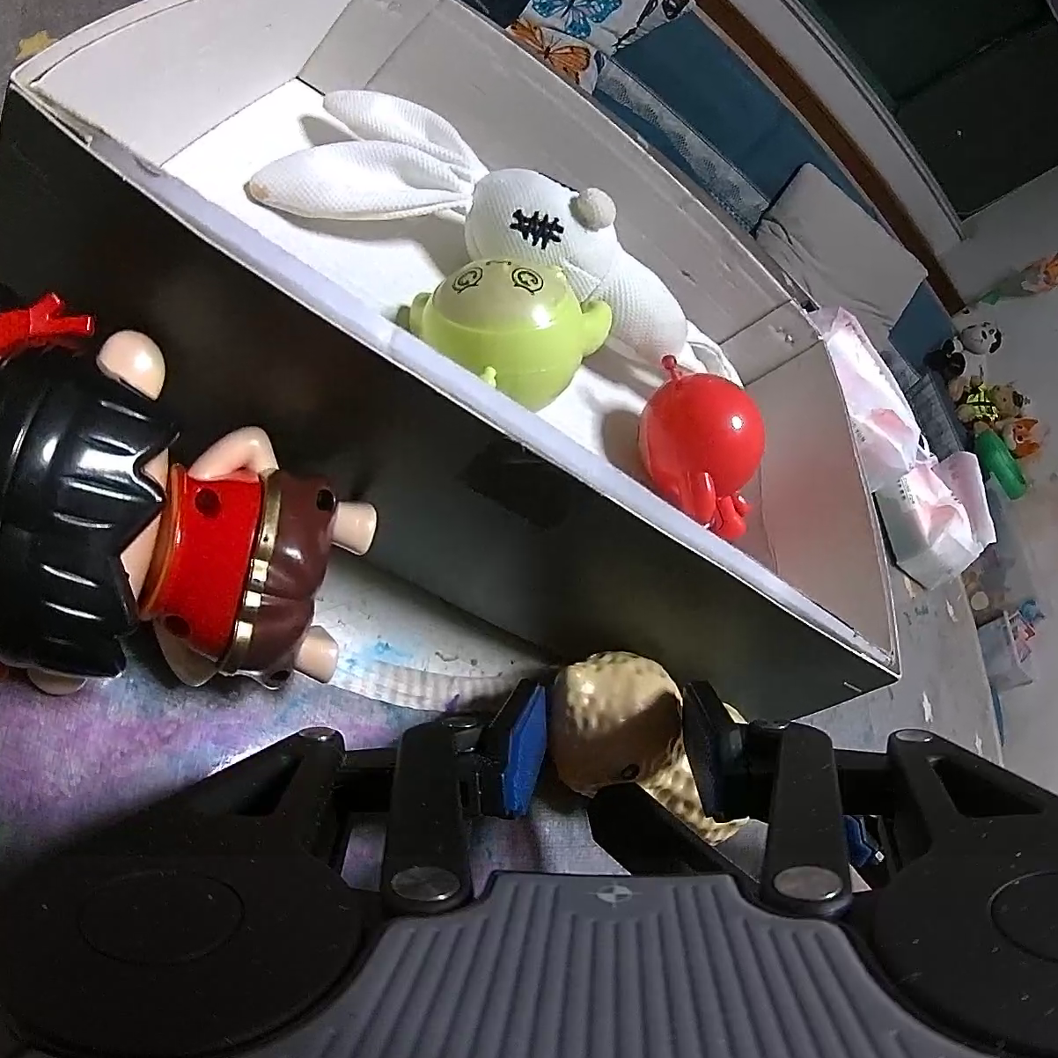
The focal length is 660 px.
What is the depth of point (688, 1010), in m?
0.043
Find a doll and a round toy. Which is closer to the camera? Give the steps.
Doll: at (57, 528), depth: about 6.8 cm
Round toy: at (702, 429), depth: about 22.9 cm
Comparison: 6.8 < 22.9
Answer: doll
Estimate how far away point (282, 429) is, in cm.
11.5
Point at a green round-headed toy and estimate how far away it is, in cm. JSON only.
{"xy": [512, 322], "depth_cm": 16.5}
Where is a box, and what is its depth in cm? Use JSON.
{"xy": [135, 131], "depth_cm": 11.2}
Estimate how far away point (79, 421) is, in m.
0.071
